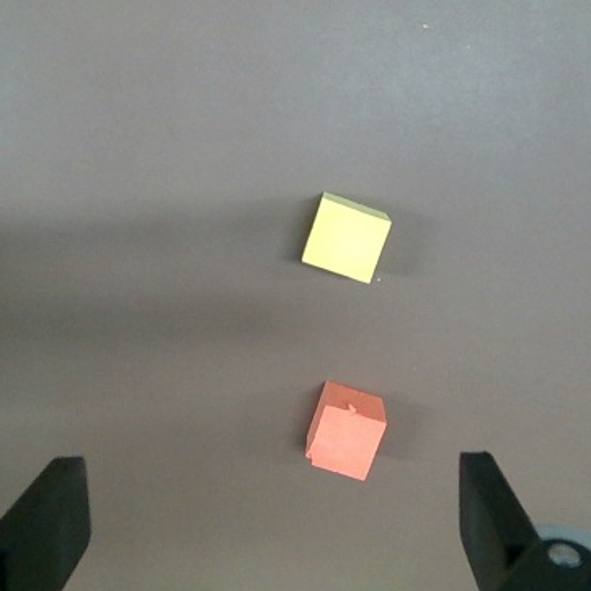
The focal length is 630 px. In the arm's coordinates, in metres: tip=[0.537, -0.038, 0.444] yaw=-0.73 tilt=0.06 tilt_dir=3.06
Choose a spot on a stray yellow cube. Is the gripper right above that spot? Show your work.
Stray yellow cube: pixel (348, 237)
Going straight down, the gripper lands at: (323, 232)
Gap right in the picture ≈ 0.022 m
Gap up in the picture ≈ -0.004 m
Picture right, in the arm's axes = (cos(yaw), sin(yaw)) = (cos(-0.73), sin(-0.73)) = (0.745, -0.667)
Picture up, in the arm's axes = (-sin(yaw), cos(yaw)) = (0.667, 0.745)
Move = gap right × picture right + gap up × picture up = 0.022 × (0.745, -0.667) + (-0.004) × (0.667, 0.745) = (0.014, -0.018) m
Target = tip + move = (0.537, -0.038) + (0.014, -0.018) = (0.551, -0.056) m
Distance to move = √(0.014² + (-0.018)²) = 0.023 m
Lined up (within 0.02 m)? 0.023 ≥ 0.02, so no
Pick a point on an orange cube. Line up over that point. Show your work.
Orange cube: pixel (348, 426)
Going straight down, the gripper lands at: (323, 232)
Gap right in the picture ≈ 0.021 m
Gap up in the picture ≈ -0.180 m
Picture right, in the arm's axes = (cos(yaw), sin(yaw)) = (cos(-0.73), sin(-0.73)) = (0.745, -0.667)
Picture up, in the arm's axes = (-sin(yaw), cos(yaw)) = (0.667, 0.745)
Move = gap right × picture right + gap up × picture up = 0.021 × (0.745, -0.667) + (-0.180) × (0.667, 0.745) = (-0.104, -0.148) m
Target = tip + move = (0.537, -0.038) + (-0.104, -0.148) = (0.433, -0.186) m
Distance to move = √((-0.104)² + (-0.148)²) = 0.181 m
Lined up already (within 0.02 m)? 0.181 ≥ 0.02, so no
